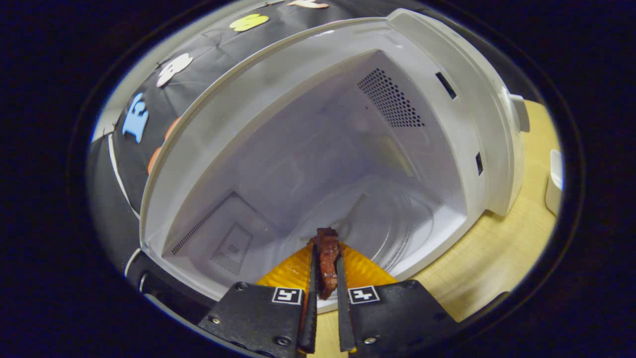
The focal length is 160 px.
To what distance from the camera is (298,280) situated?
7.9 cm

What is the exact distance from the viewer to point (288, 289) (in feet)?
0.203

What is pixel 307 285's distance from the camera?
7.4 cm

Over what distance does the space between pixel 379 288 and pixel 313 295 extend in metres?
0.034

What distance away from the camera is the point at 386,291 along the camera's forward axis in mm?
55

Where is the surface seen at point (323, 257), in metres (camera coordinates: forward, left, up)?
(0.106, -0.003, -0.062)

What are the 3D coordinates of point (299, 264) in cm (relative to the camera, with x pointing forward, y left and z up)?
(9.9, 1.5, -6.5)

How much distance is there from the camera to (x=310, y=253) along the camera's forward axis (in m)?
0.116

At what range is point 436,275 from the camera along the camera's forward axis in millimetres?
129

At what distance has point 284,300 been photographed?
0.051m

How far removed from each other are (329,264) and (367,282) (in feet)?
0.105

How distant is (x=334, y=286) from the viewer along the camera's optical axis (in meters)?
0.079

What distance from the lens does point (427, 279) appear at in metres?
0.135

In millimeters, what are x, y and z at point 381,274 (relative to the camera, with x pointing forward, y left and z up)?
(80, -39, -66)
